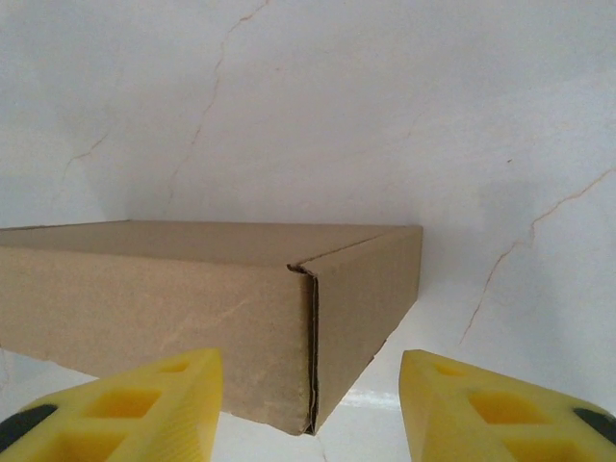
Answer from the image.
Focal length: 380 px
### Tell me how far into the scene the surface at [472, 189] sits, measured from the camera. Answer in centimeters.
23.2 cm

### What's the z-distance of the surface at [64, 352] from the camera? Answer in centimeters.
19.6 cm

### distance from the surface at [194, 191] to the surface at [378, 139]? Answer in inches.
6.6 in

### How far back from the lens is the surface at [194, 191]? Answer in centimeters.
33.3 cm

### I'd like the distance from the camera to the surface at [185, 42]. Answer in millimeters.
326 mm

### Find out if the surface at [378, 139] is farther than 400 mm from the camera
no

